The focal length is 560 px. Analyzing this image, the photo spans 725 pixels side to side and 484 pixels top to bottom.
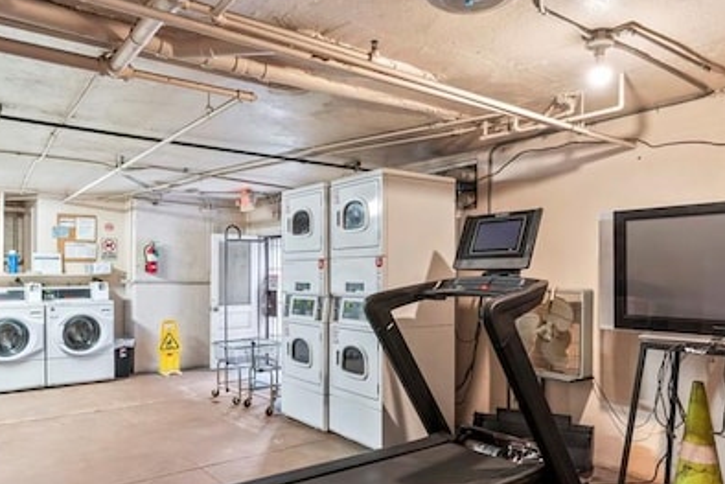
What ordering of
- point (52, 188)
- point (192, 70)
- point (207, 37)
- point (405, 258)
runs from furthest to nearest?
1. point (52, 188)
2. point (405, 258)
3. point (192, 70)
4. point (207, 37)

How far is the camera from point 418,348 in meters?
4.33

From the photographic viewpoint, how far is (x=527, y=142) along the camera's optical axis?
181 inches

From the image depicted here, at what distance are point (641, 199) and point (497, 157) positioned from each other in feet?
4.34

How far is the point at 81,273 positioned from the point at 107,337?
1.05 metres

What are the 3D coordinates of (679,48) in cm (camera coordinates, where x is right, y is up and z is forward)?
(161, 97, 290)

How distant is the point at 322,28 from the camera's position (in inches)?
103

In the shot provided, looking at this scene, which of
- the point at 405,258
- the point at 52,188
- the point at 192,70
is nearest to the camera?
the point at 192,70

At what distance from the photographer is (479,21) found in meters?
2.58

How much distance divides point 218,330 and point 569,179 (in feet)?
17.8

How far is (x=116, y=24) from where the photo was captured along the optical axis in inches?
96.5

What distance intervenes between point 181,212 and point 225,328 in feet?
5.87

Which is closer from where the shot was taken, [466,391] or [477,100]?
[477,100]

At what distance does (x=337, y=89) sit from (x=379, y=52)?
1.14 ft

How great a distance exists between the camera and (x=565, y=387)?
4173 mm

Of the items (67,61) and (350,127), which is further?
(350,127)

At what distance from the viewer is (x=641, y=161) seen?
389 centimetres

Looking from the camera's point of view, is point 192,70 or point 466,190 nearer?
point 192,70

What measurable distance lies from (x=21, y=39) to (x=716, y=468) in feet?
13.7

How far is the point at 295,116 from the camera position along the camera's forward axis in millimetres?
4043

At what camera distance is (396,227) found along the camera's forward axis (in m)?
4.34

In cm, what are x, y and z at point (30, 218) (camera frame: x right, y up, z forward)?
(-452, 31, 756)

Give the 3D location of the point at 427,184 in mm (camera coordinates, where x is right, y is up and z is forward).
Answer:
(529, 454, 4560)
